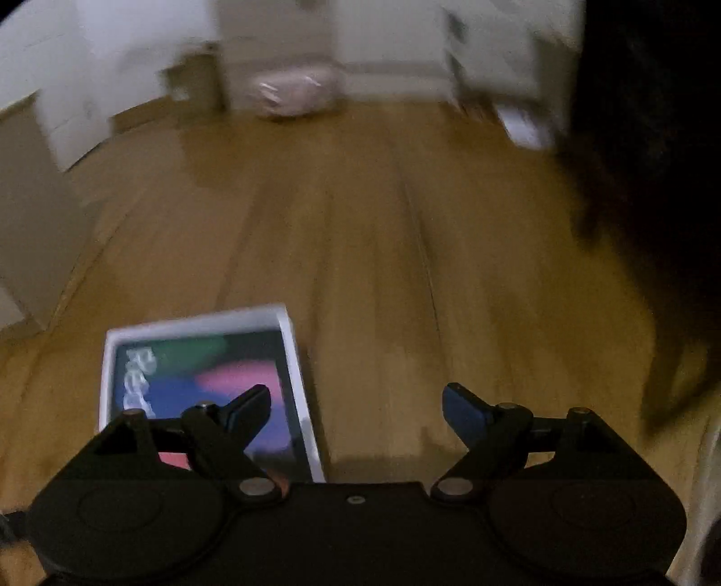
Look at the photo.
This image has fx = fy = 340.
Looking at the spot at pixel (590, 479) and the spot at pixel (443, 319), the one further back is the spot at pixel (443, 319).
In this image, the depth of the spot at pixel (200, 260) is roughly 47 cm.
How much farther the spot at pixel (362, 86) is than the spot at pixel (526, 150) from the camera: 29 cm.
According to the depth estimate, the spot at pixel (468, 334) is 34 cm from the camera.
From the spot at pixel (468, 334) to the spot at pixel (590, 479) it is 30 cm.
